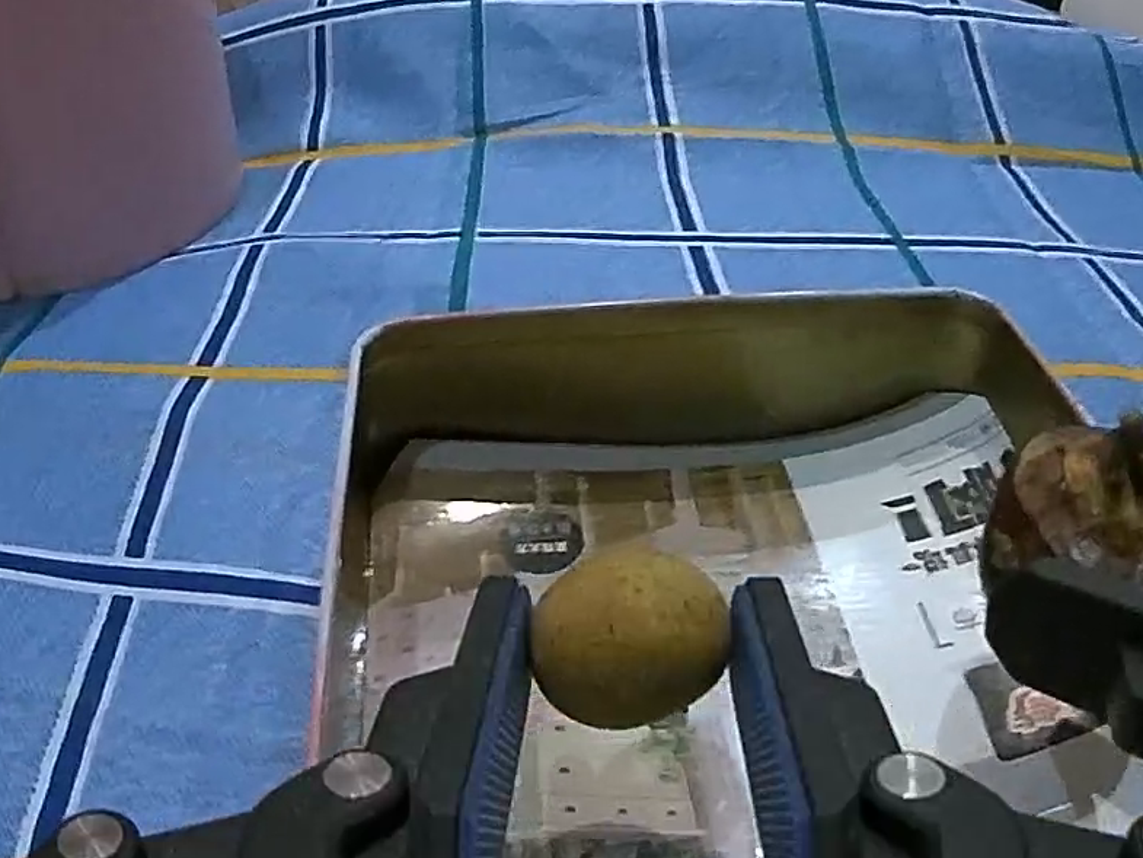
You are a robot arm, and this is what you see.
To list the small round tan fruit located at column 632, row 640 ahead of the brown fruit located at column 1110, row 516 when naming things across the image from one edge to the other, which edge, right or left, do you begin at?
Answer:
Left
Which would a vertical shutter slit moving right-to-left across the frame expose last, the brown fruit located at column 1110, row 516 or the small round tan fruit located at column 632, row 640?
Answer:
The small round tan fruit
